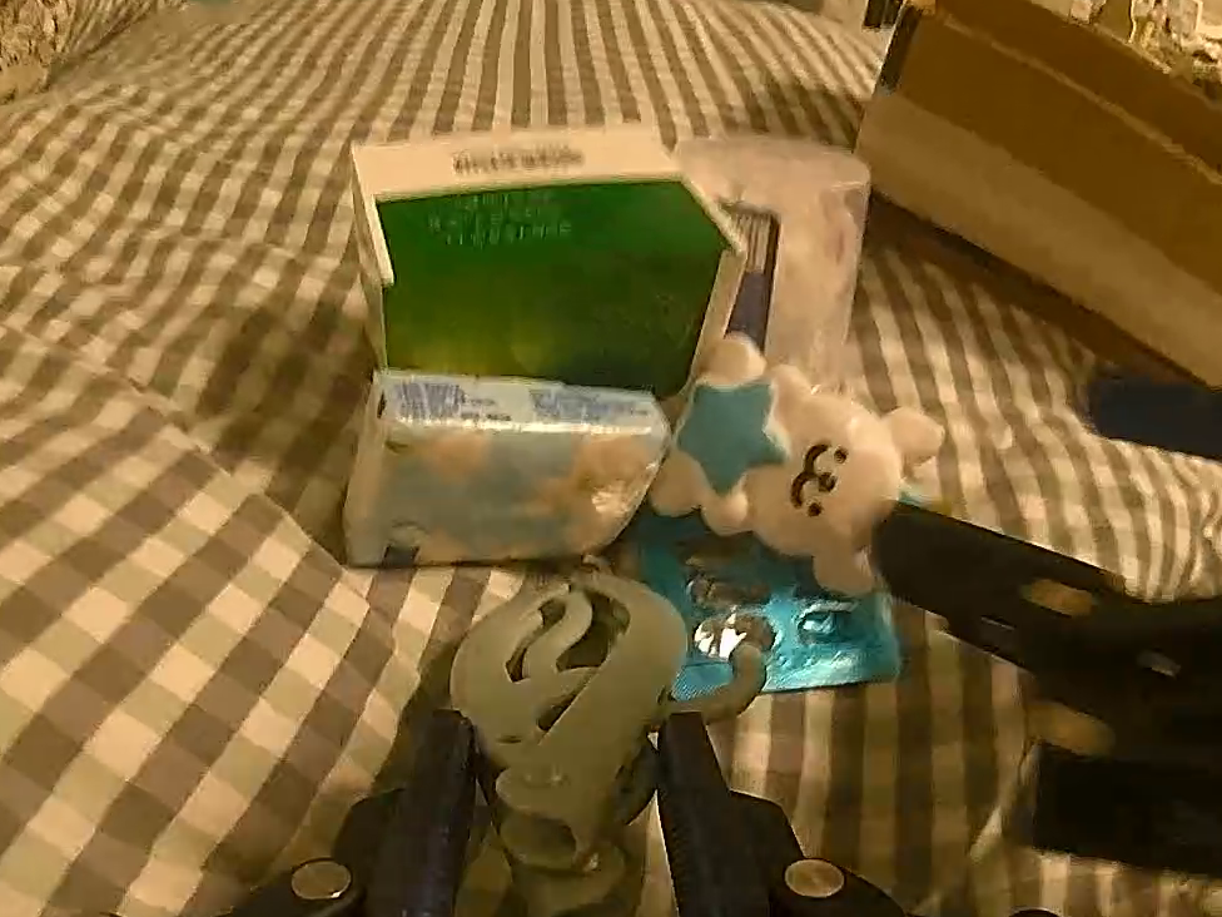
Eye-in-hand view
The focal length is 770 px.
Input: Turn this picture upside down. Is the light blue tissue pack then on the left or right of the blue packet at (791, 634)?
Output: right
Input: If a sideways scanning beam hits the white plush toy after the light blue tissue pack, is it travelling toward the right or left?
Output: right
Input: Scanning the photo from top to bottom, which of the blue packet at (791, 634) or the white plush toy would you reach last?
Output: the blue packet
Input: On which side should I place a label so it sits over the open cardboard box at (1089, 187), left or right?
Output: right
